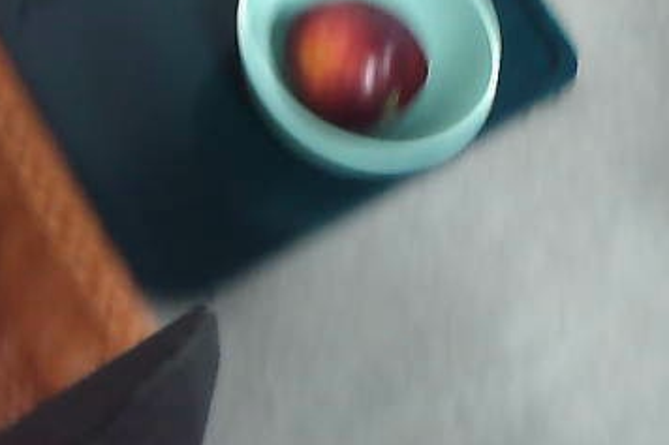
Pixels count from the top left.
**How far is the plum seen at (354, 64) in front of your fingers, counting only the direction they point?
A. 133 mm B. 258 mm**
B

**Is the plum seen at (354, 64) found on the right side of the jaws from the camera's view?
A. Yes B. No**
B

